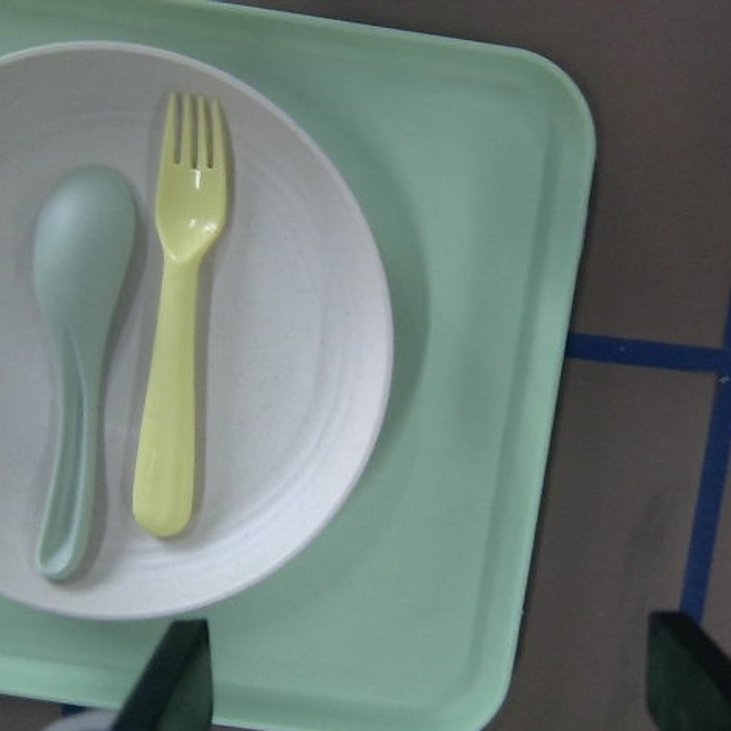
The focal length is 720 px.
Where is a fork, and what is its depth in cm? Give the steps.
Position in the image: (190, 192)
Edge pixels: (165, 536), (199, 98)
Size in pixels = sqrt((199 - 165)^2 + (536 - 98)^2) = 439 px
Real size: about 14.9 cm
Distance from the camera = focal length * real size / size in pixels = 720 * 14.9 / 439 = 24.4 cm
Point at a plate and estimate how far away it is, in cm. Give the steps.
Position in the image: (294, 362)
Edge pixels: (132, 45), (132, 617)
Size in pixels = 617 - 45 = 572 px
Real size: about 19.0 cm
Distance from the camera = focal length * real size / size in pixels = 720 * 19.0 / 572 = 23.9 cm
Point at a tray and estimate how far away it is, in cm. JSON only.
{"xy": [384, 634], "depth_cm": 26.4}
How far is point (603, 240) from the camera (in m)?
0.255
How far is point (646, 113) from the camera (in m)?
0.253
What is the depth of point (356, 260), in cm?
24.2
